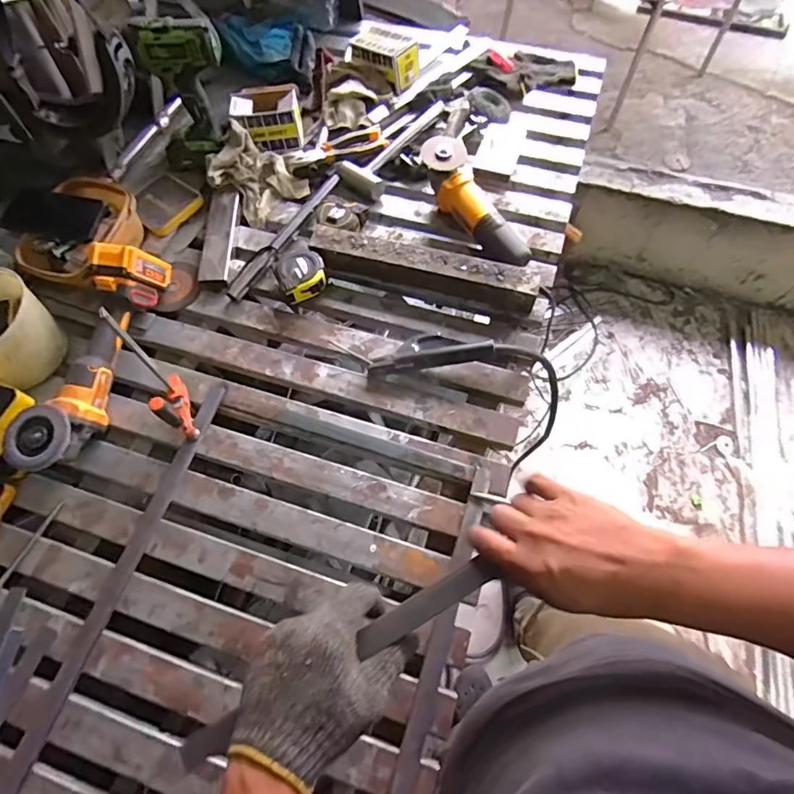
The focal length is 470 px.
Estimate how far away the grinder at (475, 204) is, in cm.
84.9
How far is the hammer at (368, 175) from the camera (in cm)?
94.4
